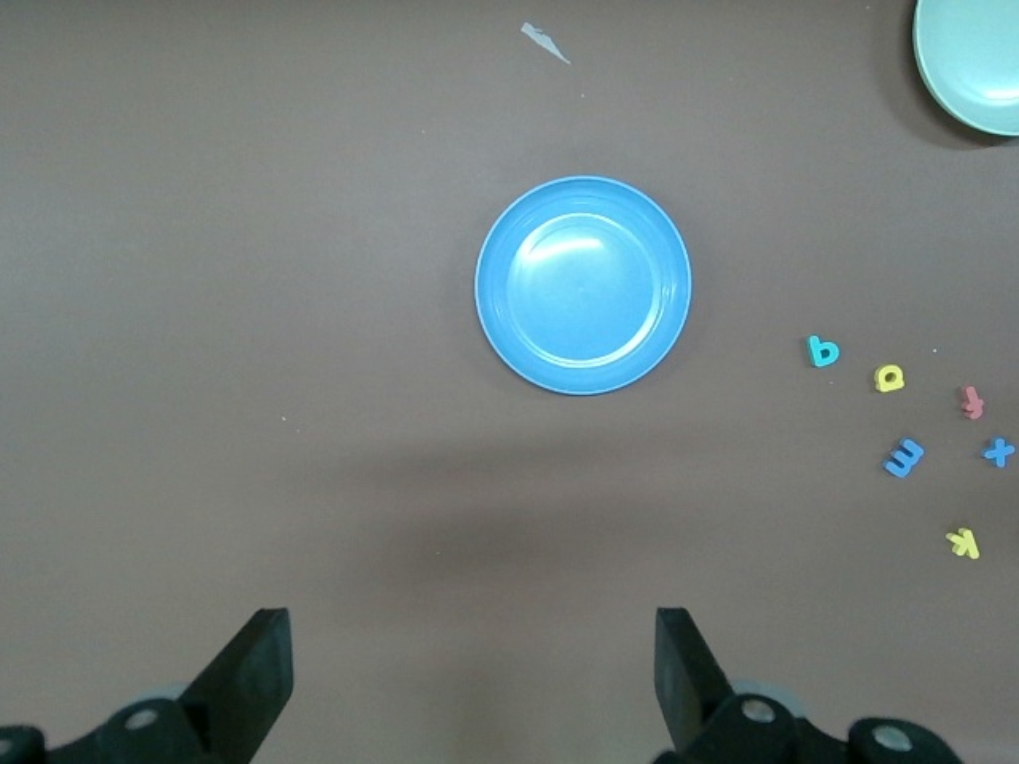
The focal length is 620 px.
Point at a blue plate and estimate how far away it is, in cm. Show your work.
Pixel: (581, 282)
Edges: (582, 177), (582, 393)
Size in pixels = 393 - 177 = 216 px
Real size ≈ 19.7 cm
Depth = focal length × real size / size in pixels = 620 × 19.7 / 216 = 56.5 cm
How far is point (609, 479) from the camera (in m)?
0.61
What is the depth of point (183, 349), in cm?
58.6
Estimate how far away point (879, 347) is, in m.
0.60
